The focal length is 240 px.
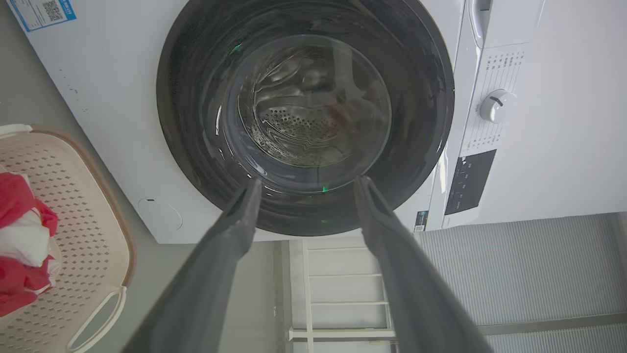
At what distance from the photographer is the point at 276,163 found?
55.4cm

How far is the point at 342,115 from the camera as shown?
18.83 inches

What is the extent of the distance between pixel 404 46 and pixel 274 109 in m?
0.263

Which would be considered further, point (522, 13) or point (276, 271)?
point (276, 271)

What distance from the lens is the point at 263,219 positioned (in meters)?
0.523

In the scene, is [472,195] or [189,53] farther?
[472,195]

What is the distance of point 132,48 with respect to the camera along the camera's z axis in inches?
15.27

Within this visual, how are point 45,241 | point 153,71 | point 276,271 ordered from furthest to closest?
point 276,271, point 153,71, point 45,241

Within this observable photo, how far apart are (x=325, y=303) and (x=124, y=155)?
192.7 cm

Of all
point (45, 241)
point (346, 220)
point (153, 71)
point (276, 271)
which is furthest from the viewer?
point (276, 271)

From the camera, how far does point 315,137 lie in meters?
0.519

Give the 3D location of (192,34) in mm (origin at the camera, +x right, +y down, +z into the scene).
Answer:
(-176, -199, 348)

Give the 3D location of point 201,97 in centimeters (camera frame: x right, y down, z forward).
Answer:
(-18.8, -12.2, 40.8)

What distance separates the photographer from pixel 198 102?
411 millimetres

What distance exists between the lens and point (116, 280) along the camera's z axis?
1.344 ft

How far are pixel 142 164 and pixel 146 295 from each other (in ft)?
1.255

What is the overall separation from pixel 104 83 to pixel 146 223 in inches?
13.87

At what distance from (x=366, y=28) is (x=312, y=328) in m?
2.230

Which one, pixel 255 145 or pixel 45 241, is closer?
pixel 45 241

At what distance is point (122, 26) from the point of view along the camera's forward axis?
0.372 meters

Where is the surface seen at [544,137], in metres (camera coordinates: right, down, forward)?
(0.493, -0.068, 0.493)

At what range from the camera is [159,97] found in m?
0.398

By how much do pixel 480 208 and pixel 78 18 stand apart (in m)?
0.888
